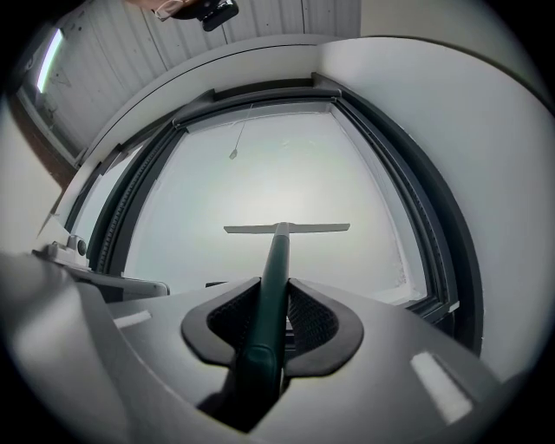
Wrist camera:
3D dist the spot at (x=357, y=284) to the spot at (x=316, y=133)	47.2 centimetres
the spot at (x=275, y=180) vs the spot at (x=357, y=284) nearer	the spot at (x=357, y=284)
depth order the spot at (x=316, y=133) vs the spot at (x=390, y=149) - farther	the spot at (x=316, y=133)
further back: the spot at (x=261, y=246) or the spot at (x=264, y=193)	the spot at (x=264, y=193)
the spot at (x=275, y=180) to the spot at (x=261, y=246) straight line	17.1 centimetres
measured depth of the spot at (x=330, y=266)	22.0 centimetres
